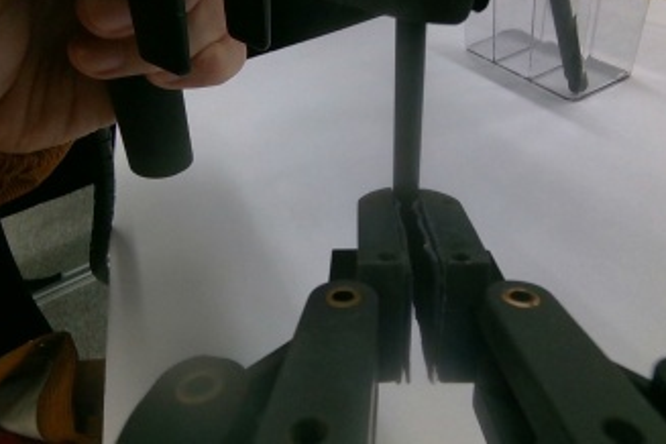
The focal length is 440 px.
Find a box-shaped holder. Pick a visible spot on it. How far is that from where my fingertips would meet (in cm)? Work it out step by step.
Where the fingertips would meet: pixel (400, 224), depth ≈ 11.2 cm
Box-shaped holder: pixel (557, 29), depth ≈ 28.8 cm
Ahead = object depth − fingertip depth = 28.8 − 11.2 = 17.6 cm
Right of the fingertips ≈ 11.6 cm
Down from the fingertips ≈ -11.7 cm
Distance = √(ahead² + right² + down²) = √(17.6² + 11.6² + (-11.7)²) = 24.1 cm
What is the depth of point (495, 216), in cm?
23.8
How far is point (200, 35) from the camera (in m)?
0.144
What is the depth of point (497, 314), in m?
0.066
